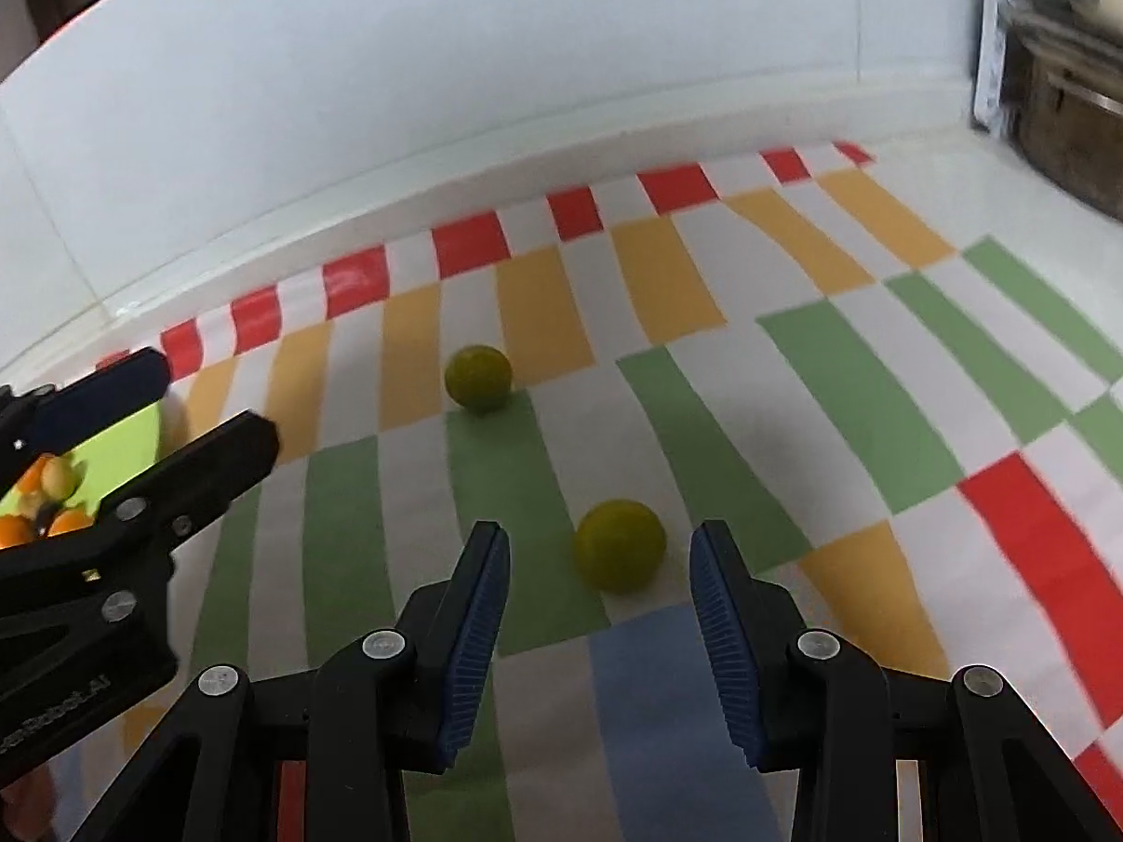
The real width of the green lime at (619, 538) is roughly 28 mm.
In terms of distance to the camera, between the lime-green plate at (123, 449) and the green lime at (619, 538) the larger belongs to the lime-green plate.
